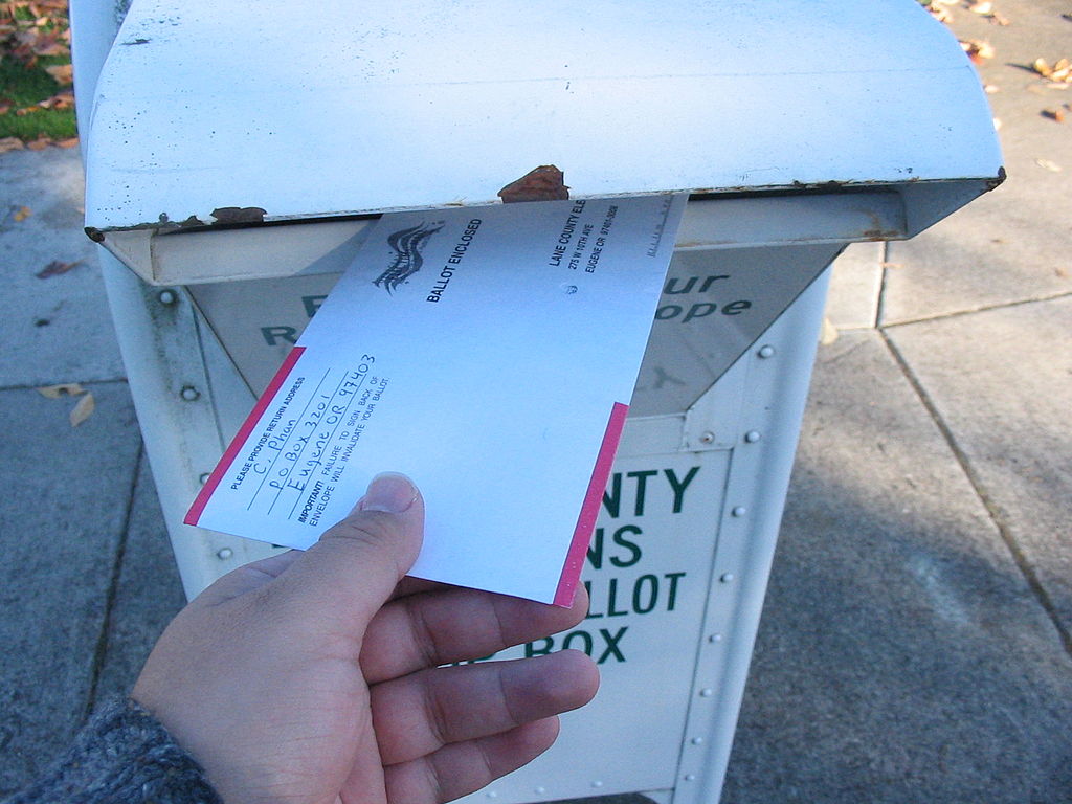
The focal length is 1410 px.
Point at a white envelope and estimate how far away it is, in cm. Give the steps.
Pixel: (464, 387)
Endpoints: (250, 537), (683, 207)
Size in pixels = √((683 − 250)² + (537 − 207)²) = 544 px
True size ≈ 15.5 cm
Depth = focal length × true size / size in pixels = 1410 × 15.5 / 544 = 40.2 cm
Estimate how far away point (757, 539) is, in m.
0.568
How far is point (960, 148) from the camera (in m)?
0.386
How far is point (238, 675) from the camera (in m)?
0.393
